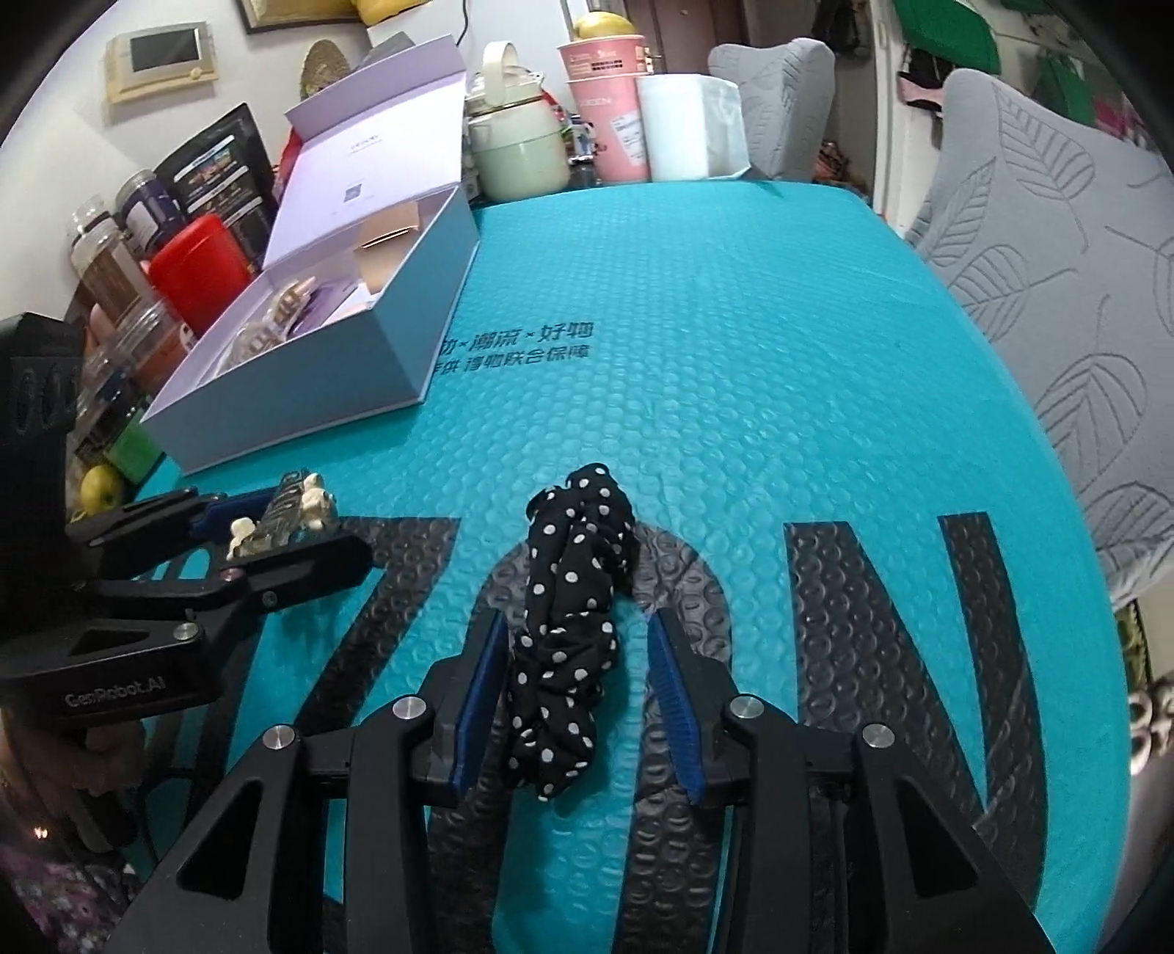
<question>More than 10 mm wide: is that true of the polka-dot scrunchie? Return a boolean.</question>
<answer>True</answer>
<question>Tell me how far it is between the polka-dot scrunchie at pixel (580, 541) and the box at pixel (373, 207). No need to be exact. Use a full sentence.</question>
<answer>The estimated distance from the box at pixel (373, 207) to the polka-dot scrunchie at pixel (580, 541) is 374 mm.</answer>
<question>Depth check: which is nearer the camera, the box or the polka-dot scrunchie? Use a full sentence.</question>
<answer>For the box versus the polka-dot scrunchie, closer to the camera is the polka-dot scrunchie.</answer>
